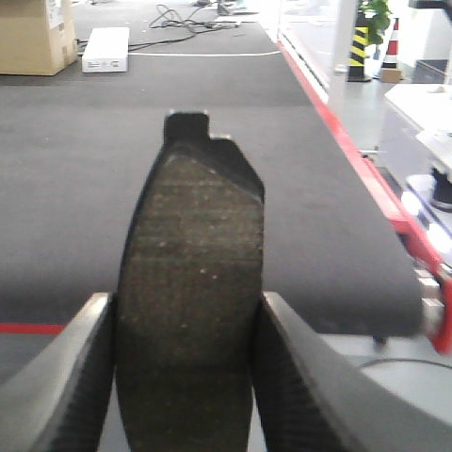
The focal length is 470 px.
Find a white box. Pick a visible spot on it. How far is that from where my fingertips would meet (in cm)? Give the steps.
Where the fingertips would meet: pixel (184, 327), depth ≈ 12.0 cm
White box: pixel (105, 52), depth ≈ 153.6 cm
Forward = object depth − fingertip depth = 153.6 − 12.0 = 141.6 cm
Right of the fingertips ≈ -25.7 cm
Down from the fingertips ≈ -55.1 cm
Distance = √(forward² + right² + down²) = √(141.6² + (-25.7)² + (-55.1)²) = 154.1 cm
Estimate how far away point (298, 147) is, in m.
0.927
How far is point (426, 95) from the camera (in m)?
2.213
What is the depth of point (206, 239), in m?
0.115
